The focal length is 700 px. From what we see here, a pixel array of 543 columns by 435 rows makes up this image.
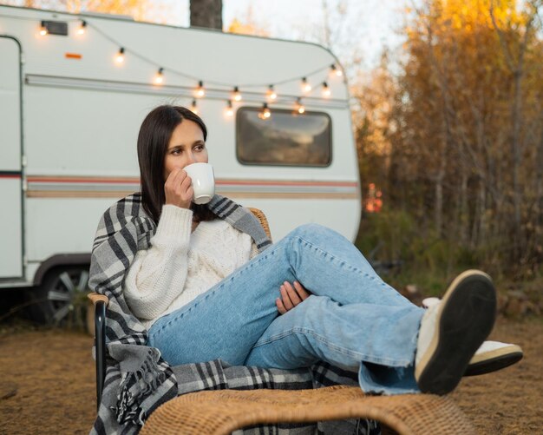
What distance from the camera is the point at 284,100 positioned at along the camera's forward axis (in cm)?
608

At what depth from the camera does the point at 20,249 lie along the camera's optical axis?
5129 millimetres

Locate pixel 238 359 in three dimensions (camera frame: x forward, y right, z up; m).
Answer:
(2.09, -0.10, -0.43)

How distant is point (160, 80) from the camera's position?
18.3 ft

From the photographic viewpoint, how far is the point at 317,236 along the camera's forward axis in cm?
199

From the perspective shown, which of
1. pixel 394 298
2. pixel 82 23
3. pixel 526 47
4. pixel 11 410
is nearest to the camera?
pixel 394 298

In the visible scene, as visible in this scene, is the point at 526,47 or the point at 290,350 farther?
the point at 526,47

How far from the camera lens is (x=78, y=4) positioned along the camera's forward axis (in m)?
15.5

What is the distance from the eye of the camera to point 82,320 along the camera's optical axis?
5.61 metres

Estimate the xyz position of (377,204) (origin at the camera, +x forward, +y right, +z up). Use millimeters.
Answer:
(9070, 1380, 169)

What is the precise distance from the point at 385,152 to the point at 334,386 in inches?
335

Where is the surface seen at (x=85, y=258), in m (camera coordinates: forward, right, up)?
(5.35, -1.43, -0.31)

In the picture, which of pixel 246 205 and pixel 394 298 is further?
pixel 246 205

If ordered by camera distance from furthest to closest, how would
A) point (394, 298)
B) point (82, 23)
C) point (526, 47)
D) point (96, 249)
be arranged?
point (526, 47) → point (82, 23) → point (96, 249) → point (394, 298)

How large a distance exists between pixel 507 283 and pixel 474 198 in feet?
8.57

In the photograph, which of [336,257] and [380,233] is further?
[380,233]

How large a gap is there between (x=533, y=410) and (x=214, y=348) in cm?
198

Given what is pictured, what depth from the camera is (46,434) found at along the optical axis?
306 cm

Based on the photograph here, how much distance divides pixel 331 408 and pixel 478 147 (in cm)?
632

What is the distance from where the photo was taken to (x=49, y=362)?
15.2ft

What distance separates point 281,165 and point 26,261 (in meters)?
2.23

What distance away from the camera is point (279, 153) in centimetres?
605

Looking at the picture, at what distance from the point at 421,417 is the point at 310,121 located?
4.85 meters
